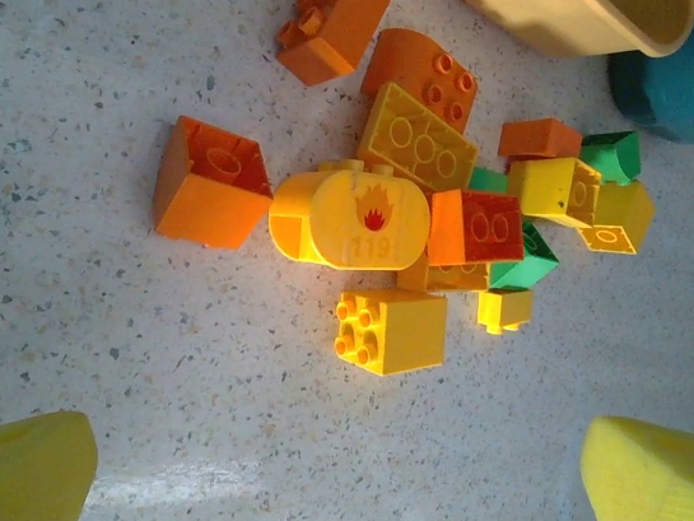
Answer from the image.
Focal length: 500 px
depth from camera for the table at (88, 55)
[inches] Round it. 6 inches
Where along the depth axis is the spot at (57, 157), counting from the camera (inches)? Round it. 6 inches
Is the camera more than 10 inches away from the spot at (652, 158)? yes
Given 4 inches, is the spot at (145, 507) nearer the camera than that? no
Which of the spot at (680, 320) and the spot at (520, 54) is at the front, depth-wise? the spot at (520, 54)
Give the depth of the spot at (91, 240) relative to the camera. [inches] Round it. 6 inches
